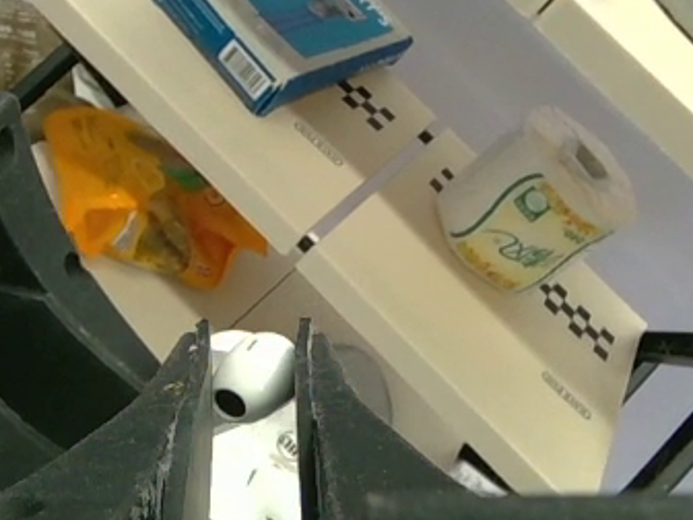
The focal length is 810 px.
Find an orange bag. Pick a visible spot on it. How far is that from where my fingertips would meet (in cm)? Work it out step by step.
Where the fingertips would meet: at (256, 349), depth ≈ 14.9 cm
Orange bag: at (141, 207), depth ≈ 61.7 cm
Ahead = object depth − fingertip depth = 61.7 − 14.9 = 46.8 cm
Right of the fingertips ≈ -10.7 cm
Down from the fingertips ≈ -4.6 cm
Straight-line distance = √(ahead² + right² + down²) = √(46.8² + (-10.7)² + (-4.6)²) = 48.2 cm
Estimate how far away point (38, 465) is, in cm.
15.3
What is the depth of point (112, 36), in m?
0.496
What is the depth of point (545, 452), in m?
0.484
